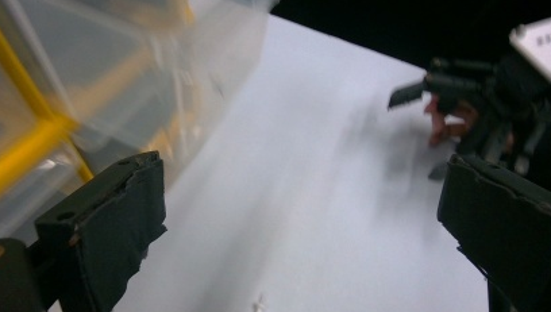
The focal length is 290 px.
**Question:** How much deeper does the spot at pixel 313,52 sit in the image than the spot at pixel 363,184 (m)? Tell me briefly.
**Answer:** By about 0.127 meters.

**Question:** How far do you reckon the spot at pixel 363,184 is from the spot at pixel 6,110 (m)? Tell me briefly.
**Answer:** Straight line: 0.296 meters.

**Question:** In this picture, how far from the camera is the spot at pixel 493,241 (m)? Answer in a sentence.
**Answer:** I'd say 0.073 meters.

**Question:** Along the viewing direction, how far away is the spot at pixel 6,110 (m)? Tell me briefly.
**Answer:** 0.141 meters from the camera.

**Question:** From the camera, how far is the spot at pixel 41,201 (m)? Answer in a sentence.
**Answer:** I'd estimate 0.161 meters.

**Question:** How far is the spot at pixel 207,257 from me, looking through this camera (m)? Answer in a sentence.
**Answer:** The depth is 0.250 meters.

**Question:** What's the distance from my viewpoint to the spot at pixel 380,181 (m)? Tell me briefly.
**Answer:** Estimated at 0.328 meters.

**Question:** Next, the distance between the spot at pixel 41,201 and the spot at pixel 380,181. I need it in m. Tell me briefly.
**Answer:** About 0.298 meters.

